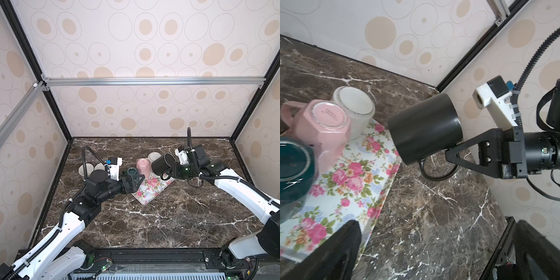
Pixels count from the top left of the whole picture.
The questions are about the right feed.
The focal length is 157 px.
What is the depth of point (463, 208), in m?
0.523
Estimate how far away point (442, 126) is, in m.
0.219
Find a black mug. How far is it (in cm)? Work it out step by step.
Pixel: (424, 127)
Opposite edges: (399, 155), (461, 128)
Apparent size = sqrt((461 - 399)^2 + (155 - 128)^2) = 68 px
True size ≈ 9.6 cm
Distance = focal length * true size / apparent size = 157 * 9.6 / 68 = 22.2 cm
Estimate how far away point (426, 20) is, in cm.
55.7
